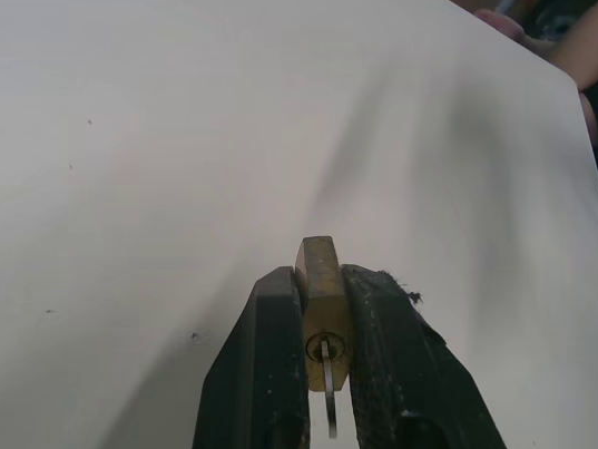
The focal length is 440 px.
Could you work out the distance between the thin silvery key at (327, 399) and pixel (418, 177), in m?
I get 0.174 m.

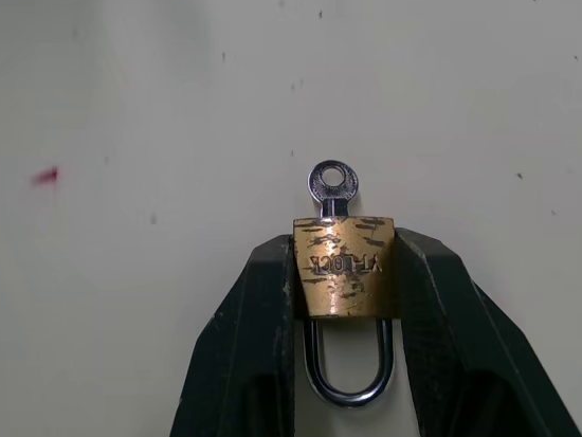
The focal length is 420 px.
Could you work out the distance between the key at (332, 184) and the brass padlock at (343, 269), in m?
I get 0.029 m.

